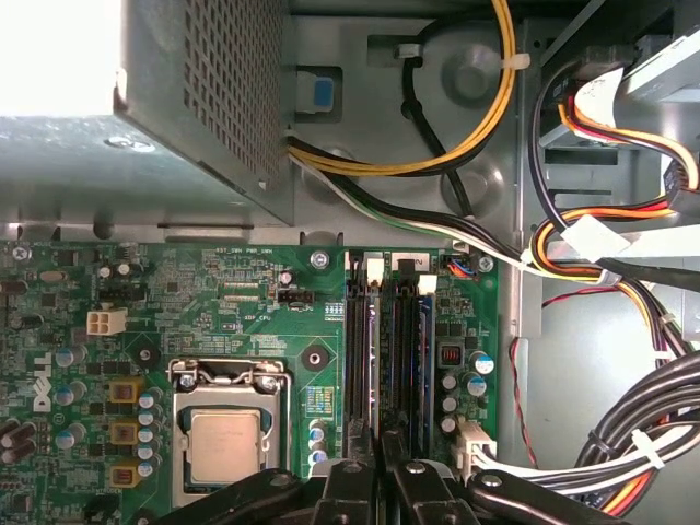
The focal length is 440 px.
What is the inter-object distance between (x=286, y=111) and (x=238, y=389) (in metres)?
0.118

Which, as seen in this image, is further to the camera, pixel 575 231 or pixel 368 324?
pixel 368 324

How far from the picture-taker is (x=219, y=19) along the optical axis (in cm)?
8.6

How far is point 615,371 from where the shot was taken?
0.673 ft

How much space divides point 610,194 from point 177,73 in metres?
0.193

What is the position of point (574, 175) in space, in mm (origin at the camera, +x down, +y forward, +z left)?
(-42, 194, -102)

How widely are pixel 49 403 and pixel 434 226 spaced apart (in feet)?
0.613

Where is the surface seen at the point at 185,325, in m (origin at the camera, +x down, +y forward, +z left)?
(0.025, 0.190, 0.072)

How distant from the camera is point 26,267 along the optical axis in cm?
19.1

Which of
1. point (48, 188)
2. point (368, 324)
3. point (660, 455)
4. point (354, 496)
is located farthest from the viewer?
point (368, 324)

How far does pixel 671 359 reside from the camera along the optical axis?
0.477 feet

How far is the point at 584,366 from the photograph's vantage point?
0.671 ft

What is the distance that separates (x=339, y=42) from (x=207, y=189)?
0.440 feet

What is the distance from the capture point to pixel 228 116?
0.094 m

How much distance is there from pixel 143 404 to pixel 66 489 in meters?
0.057

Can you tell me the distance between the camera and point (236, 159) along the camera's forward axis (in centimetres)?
10.1

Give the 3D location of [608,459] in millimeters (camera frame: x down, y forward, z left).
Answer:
(63, 142, -86)

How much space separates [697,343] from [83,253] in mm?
239

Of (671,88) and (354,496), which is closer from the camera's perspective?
(354,496)

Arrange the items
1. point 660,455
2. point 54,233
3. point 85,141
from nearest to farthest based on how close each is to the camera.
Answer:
point 85,141, point 660,455, point 54,233

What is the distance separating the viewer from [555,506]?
0.277 feet

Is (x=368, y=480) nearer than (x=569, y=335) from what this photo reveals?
Yes

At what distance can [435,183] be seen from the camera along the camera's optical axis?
0.198m
